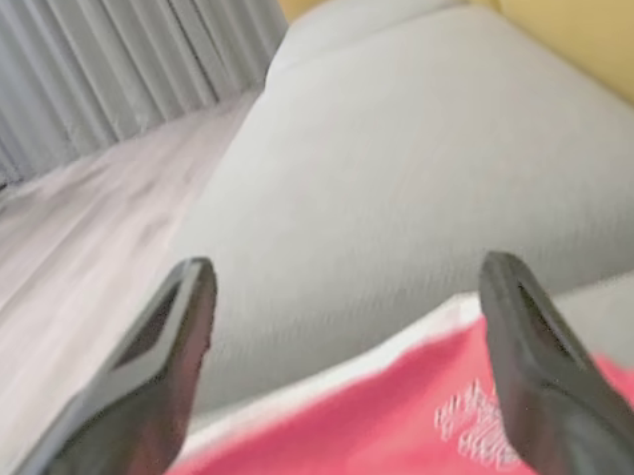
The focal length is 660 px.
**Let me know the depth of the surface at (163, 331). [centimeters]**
The distance from the camera to the surface at (163, 331) is 9.6 cm.

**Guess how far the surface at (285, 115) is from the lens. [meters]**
Looking through the camera, the surface at (285, 115) is about 1.042 m away.

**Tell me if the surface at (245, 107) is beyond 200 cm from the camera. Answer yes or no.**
yes

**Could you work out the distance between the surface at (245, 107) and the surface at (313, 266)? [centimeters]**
The vector from the surface at (245, 107) to the surface at (313, 266) has a length of 274.3 cm.

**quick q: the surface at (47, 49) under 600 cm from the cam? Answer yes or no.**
yes

